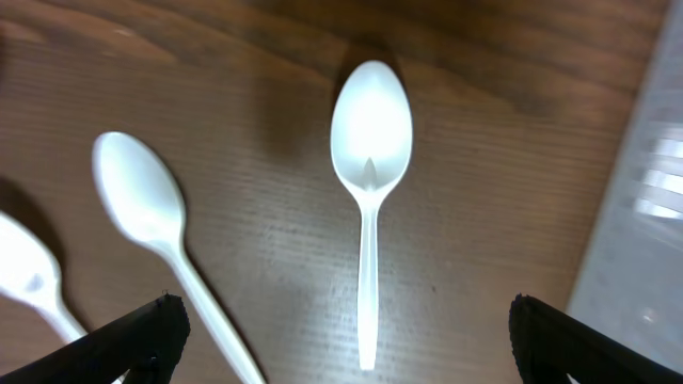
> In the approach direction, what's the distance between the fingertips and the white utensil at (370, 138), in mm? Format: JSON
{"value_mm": 83}
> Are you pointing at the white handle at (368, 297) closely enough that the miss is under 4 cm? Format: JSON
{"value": false}
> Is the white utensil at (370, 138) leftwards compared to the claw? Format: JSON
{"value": false}
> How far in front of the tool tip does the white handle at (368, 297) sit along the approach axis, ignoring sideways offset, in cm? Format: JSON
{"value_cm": 7.6}
